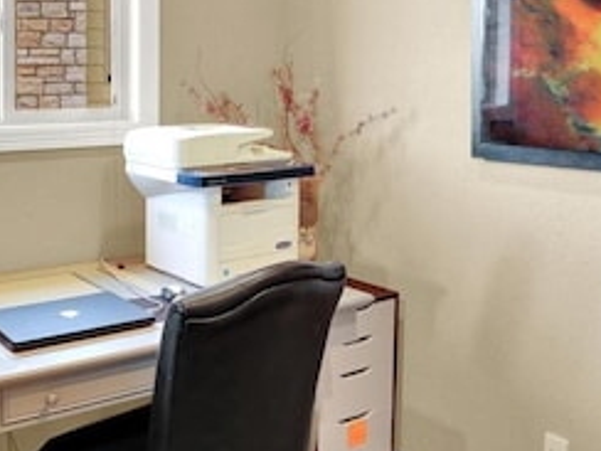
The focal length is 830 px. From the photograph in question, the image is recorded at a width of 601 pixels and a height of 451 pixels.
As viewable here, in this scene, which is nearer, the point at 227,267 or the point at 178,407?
the point at 178,407

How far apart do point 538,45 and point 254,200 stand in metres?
0.91

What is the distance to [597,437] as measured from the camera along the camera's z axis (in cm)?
241

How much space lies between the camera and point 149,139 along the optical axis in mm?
2445

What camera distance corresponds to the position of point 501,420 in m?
2.64

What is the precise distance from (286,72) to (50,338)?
157 cm

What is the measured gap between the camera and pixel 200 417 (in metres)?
1.73

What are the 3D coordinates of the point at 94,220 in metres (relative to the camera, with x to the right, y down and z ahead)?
(-0.69, -0.02, 2.74)

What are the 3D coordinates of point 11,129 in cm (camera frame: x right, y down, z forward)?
(-91, -30, 250)

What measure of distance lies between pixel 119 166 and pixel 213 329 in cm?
127

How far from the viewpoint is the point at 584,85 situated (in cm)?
227

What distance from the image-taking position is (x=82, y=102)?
280cm

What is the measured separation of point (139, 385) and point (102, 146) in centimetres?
96

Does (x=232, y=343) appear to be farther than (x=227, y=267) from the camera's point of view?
No

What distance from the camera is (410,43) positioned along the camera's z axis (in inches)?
107

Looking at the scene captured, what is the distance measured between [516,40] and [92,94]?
55.3 inches

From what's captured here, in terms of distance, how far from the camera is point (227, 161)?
2432 mm

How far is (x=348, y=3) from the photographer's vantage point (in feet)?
9.51

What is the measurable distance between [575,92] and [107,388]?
1.43 m

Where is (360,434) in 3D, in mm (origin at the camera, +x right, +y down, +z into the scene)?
(176, 649, 2780)

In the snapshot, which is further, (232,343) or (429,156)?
(429,156)
